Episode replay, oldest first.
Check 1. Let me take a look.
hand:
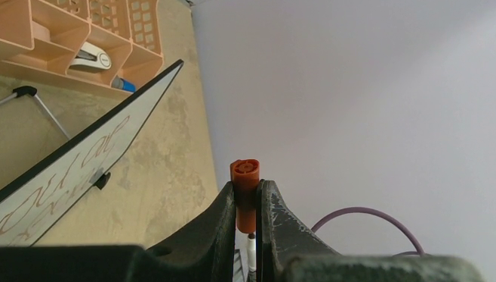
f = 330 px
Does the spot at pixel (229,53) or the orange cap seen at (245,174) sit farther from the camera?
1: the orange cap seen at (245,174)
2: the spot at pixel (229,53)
2

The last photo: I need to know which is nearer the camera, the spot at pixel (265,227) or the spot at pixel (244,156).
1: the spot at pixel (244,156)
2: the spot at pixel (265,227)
2

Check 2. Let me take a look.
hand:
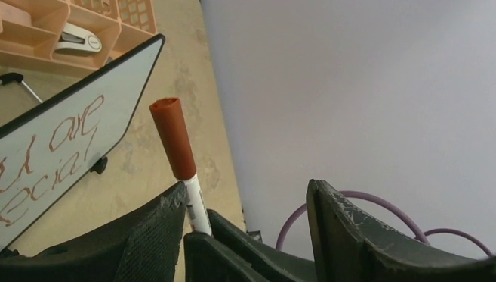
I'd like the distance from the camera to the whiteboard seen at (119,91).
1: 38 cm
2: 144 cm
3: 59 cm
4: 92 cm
1

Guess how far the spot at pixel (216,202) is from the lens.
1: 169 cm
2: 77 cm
2

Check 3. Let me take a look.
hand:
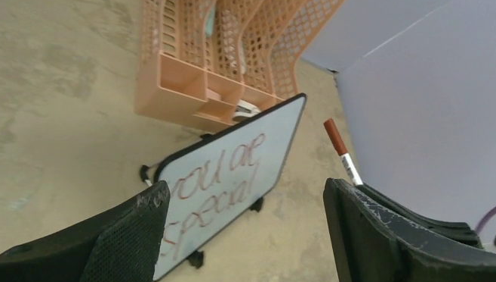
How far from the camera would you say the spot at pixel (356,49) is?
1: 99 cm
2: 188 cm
1

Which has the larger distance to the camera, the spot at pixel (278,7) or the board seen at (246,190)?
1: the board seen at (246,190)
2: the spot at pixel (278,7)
2

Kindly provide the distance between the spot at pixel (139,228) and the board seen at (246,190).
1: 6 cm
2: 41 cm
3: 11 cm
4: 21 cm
2

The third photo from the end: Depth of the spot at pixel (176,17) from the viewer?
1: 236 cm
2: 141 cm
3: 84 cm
3

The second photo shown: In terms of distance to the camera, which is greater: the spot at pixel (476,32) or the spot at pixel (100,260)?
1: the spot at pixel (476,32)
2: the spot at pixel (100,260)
1

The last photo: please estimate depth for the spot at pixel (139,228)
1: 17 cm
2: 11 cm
2

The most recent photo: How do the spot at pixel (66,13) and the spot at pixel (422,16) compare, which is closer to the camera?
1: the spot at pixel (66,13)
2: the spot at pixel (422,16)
1

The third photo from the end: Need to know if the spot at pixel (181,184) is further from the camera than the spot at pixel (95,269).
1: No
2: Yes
2

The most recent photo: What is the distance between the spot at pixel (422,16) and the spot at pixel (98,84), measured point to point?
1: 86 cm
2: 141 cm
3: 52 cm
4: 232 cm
1

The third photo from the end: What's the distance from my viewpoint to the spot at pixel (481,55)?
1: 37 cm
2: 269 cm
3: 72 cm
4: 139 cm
3

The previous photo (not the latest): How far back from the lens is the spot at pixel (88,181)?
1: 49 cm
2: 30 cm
1

